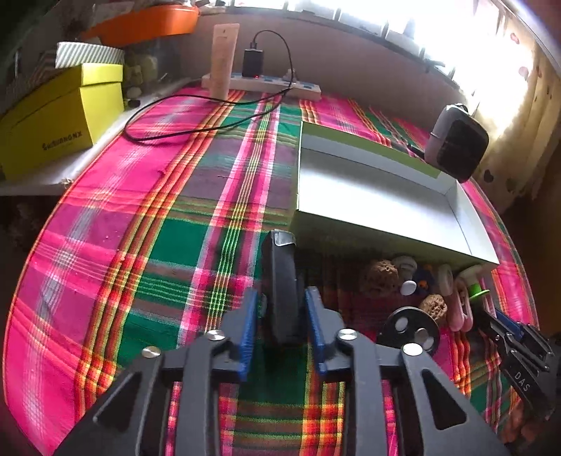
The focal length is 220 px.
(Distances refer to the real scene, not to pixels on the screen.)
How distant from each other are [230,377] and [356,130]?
370mm

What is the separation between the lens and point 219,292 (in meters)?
0.13

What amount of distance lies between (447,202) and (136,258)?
1.222 ft

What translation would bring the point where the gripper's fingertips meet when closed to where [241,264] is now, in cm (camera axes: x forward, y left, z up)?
(1.1, 2.5, 1.7)

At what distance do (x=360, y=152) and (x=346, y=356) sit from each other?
231 millimetres

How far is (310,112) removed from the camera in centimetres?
32.8

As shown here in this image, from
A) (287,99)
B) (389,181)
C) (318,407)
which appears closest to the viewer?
(318,407)

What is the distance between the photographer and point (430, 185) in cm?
24.8

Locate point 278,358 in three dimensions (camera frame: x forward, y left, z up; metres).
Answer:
(0.110, 0.001, -0.068)

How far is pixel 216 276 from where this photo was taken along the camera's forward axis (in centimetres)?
13.3

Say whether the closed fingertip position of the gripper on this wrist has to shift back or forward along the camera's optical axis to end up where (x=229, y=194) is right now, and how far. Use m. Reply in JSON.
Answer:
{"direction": "forward", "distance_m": 0.047}

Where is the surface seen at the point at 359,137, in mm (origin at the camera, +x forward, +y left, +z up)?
(218, -91, 117)

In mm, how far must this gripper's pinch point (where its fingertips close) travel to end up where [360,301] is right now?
57

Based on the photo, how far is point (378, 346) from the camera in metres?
0.07

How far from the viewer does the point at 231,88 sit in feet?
1.20

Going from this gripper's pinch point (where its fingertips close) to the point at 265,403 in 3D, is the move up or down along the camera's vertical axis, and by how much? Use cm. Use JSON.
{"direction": "down", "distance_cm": 5.5}

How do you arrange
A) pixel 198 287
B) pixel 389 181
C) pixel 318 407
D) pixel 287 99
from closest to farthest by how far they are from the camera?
pixel 318 407 → pixel 198 287 → pixel 389 181 → pixel 287 99

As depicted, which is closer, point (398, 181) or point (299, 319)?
point (299, 319)

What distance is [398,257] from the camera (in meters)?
0.14

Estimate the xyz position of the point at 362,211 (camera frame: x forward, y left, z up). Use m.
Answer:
(0.191, -0.077, 0.025)

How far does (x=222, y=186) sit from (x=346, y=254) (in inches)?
4.66

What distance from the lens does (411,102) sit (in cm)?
47.4

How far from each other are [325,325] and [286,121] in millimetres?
290

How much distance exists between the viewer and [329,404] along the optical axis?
9.5 centimetres

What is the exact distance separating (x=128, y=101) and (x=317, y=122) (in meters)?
0.37

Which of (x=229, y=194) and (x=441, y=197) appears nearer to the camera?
(x=229, y=194)

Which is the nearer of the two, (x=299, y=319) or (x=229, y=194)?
(x=299, y=319)
